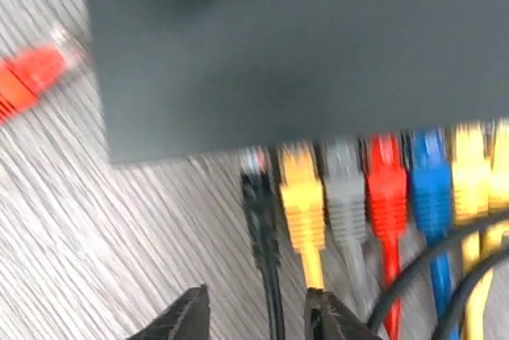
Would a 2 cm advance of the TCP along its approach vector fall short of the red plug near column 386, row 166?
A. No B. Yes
B
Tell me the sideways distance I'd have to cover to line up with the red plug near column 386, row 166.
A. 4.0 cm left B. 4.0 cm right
B
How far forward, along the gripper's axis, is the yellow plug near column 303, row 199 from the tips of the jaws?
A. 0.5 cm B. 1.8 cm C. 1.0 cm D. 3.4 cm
D
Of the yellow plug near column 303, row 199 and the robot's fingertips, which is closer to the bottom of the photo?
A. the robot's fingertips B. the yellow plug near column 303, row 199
A
